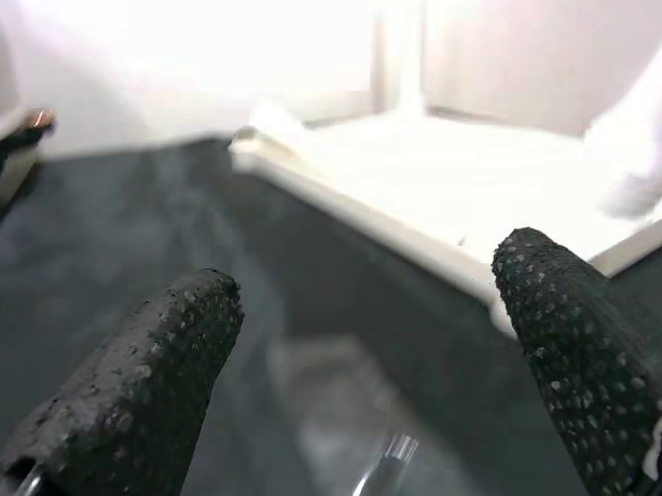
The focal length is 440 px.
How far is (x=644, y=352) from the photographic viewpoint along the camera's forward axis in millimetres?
60

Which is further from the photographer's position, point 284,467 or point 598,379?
point 284,467

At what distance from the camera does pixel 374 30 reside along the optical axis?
891mm

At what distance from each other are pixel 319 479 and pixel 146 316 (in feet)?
0.616

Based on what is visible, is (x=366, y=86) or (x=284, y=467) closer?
(x=284, y=467)

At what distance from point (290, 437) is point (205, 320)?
19.0cm

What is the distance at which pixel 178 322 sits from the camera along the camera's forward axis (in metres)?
0.075

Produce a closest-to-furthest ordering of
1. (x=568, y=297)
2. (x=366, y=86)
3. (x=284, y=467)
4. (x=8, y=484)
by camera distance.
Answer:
(x=8, y=484), (x=568, y=297), (x=284, y=467), (x=366, y=86)

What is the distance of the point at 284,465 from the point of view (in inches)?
9.09

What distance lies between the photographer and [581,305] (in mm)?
70

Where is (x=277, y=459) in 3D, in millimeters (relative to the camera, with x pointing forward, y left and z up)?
(234, 29, -114)

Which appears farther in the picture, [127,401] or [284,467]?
[284,467]

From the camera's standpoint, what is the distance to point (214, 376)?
0.285 feet

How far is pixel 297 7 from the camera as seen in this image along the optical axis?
835 millimetres

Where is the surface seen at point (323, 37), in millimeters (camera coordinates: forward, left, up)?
(870, 14, 424)

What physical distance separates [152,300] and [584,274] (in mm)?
77

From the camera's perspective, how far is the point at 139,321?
2.80 inches

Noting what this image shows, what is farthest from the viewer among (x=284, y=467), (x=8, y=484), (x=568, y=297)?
(x=284, y=467)

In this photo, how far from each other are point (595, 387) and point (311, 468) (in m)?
0.197

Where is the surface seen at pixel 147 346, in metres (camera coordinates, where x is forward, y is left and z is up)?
(0.067, 0.028, -0.015)

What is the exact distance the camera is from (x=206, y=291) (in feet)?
0.282

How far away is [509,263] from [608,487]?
0.043 metres
